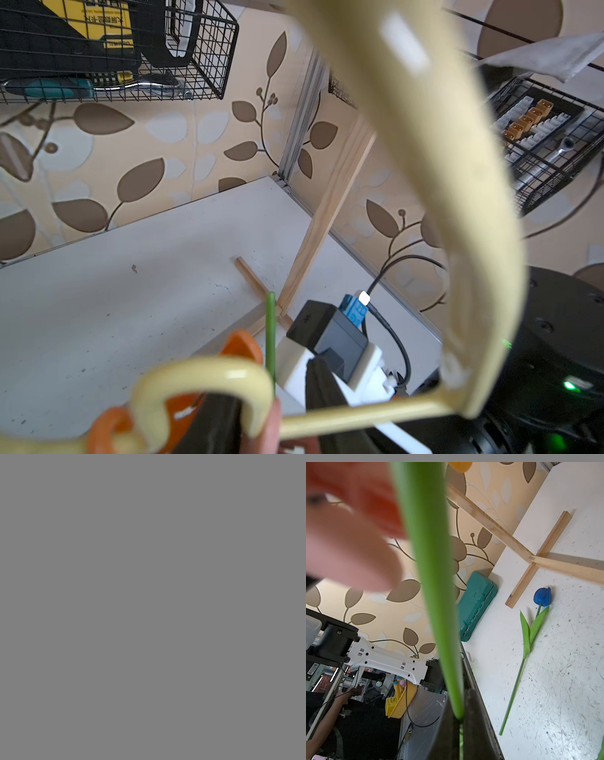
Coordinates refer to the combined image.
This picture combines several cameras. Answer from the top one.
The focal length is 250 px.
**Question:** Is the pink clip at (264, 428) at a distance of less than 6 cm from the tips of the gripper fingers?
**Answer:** yes

